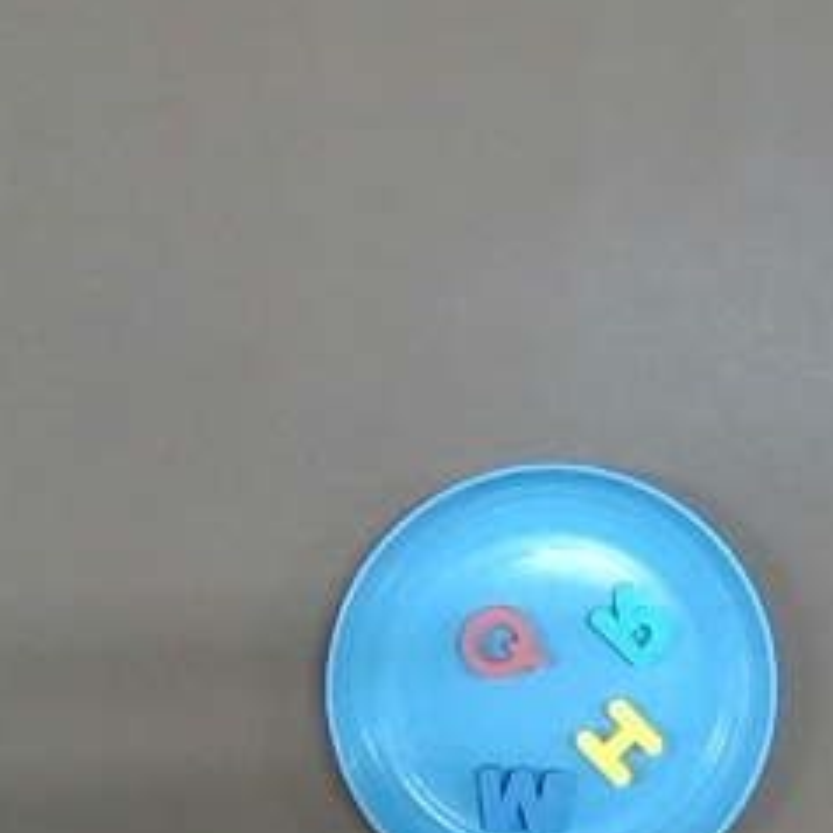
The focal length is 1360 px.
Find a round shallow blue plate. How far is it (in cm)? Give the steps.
Position in the image: (551, 649)
Opposite edges: (327, 689), (775, 689)
Size in the image = 775 − 327 = 448 px
True size ≈ 19.7 cm
Depth = focal length × true size / size in the image = 1360 × 19.7 / 448 = 59.8 cm
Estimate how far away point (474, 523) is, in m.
0.609
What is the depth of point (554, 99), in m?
0.621
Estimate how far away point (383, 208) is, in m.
0.620
